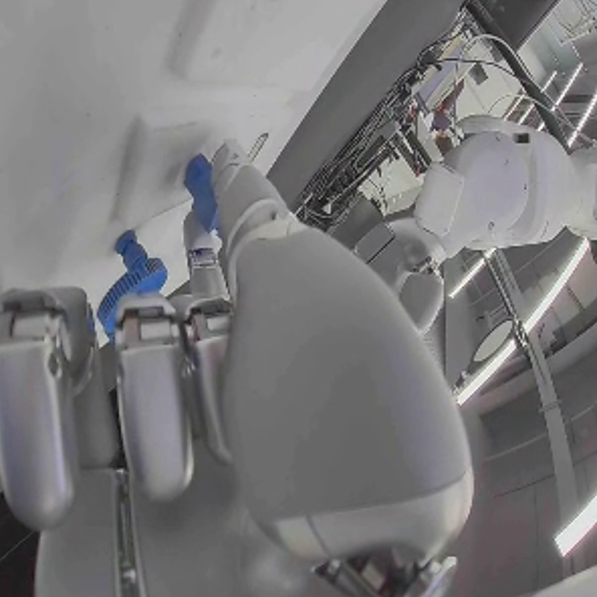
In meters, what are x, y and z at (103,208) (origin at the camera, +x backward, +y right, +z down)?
(-0.097, -0.086, -0.031)

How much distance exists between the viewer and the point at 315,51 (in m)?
0.127

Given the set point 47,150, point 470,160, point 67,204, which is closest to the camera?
point 47,150

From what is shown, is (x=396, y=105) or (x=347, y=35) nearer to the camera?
(x=347, y=35)

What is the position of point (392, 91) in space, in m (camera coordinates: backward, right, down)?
(-0.481, 0.203, -0.336)

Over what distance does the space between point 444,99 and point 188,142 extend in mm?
935

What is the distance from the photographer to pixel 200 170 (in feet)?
0.381

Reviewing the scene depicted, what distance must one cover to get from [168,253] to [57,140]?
0.484 feet

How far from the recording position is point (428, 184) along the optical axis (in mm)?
202

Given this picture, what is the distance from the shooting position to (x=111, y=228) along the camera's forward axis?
11.3cm

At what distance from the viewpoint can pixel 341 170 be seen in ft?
2.074

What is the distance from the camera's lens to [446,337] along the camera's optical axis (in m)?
3.074

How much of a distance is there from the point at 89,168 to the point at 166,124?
0.106ft

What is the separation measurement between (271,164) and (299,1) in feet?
0.530

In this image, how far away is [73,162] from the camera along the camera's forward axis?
67 millimetres

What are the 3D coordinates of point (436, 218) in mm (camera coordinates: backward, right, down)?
(-204, 114, -50)

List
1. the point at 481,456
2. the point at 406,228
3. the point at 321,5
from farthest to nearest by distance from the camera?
1. the point at 481,456
2. the point at 406,228
3. the point at 321,5

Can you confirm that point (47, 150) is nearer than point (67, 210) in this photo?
Yes

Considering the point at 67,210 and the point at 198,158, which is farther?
the point at 198,158

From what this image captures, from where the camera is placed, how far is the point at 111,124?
7.0cm

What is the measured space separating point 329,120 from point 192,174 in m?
0.241

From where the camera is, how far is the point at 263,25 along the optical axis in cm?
8.2

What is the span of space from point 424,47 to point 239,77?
0.499 m
